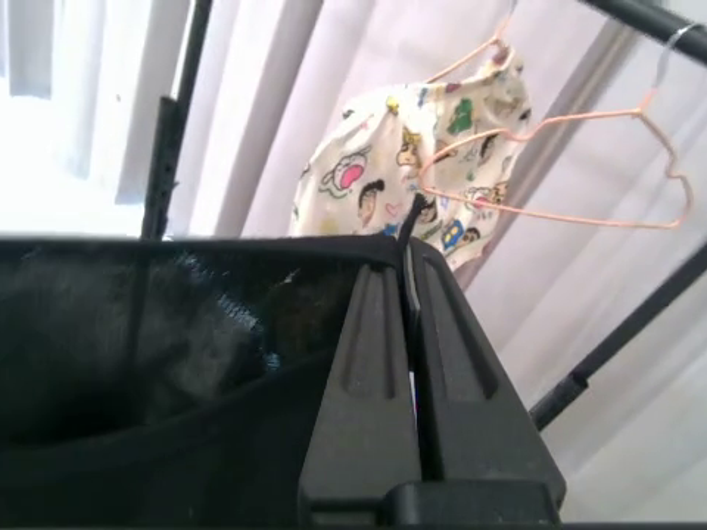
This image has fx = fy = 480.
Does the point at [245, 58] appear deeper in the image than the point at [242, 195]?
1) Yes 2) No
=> 2
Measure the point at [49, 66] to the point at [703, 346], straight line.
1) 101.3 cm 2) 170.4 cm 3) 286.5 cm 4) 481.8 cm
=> 2
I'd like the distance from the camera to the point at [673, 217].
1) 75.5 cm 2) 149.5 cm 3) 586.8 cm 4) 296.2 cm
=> 1
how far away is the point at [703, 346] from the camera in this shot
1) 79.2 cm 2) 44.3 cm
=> 1
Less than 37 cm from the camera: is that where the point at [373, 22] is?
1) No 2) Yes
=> 1
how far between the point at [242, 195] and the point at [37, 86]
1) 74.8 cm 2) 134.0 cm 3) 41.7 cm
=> 1
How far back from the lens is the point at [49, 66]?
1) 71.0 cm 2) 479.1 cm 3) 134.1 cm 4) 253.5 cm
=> 3
